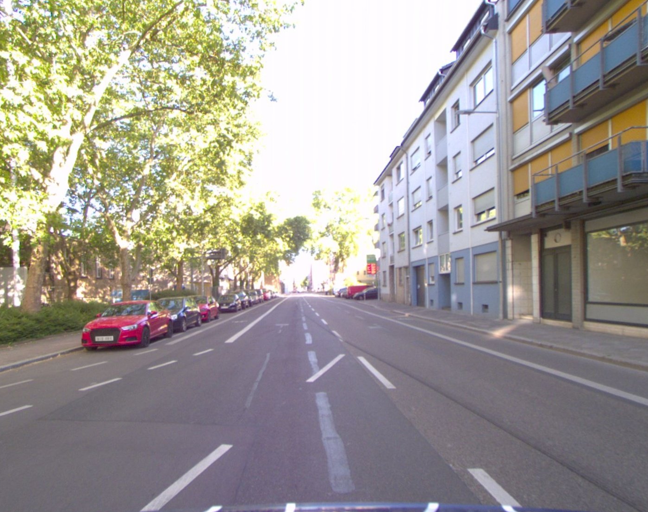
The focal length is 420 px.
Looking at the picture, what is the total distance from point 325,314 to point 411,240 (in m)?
10.8

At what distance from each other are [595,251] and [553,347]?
4112 mm

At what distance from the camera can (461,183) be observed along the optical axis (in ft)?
75.6

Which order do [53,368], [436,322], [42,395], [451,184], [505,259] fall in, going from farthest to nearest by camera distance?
[451,184] > [436,322] > [505,259] > [53,368] > [42,395]

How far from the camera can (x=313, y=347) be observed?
11775mm

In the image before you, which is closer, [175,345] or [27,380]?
[27,380]

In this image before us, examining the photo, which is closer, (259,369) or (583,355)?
(259,369)

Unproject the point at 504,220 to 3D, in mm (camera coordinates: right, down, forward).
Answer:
(7357, -1393, 18314)

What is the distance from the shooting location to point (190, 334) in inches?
655

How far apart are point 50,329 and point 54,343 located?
645mm

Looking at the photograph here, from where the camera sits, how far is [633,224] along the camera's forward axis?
11.7 m

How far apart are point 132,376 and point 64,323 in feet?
28.4

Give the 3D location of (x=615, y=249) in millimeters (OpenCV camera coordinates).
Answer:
(8736, -100, 13579)

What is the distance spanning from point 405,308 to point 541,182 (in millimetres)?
16548

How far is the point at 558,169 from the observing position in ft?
40.7

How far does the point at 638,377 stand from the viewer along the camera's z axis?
8.10 metres

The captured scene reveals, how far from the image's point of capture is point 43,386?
298 inches

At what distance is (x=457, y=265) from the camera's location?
2382 centimetres

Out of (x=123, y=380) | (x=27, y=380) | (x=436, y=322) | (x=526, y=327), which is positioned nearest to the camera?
(x=123, y=380)

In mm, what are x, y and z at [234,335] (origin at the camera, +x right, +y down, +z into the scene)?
(-3454, 3041, 15525)

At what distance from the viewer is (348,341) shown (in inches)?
511

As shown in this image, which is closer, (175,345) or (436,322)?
(175,345)

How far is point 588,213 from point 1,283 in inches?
1656
